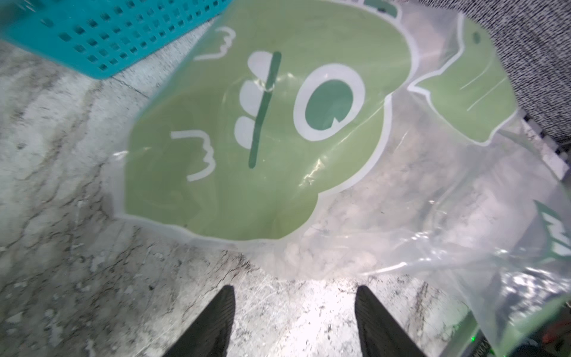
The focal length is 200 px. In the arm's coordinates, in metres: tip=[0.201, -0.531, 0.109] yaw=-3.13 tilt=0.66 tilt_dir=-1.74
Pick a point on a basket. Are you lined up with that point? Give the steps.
Basket: pixel (96, 36)
Spot straight below the gripper: (278, 257)
Gap right in the picture ~ -0.151 m
Gap up in the picture ~ 0.170 m
Picture right, in the arm's axes = (cos(yaw), sin(yaw)) = (cos(-3.13), sin(-3.13)) = (-1.000, -0.012)
Picture up, in the arm's axes = (-sin(yaw), cos(yaw)) = (0.012, -1.000)
Move = gap right * picture right + gap up * picture up = -0.151 * (-1.000, -0.012) + 0.170 * (0.012, -1.000) = (0.153, -0.168) m
Target = tip + move = (0.201, -0.531) + (0.153, -0.168) = (0.354, -0.699) m
Distance to move = sqrt(0.153**2 + (-0.168)**2) = 0.227 m
Lined up (within 0.02 m)? 0.227 >= 0.02, so no
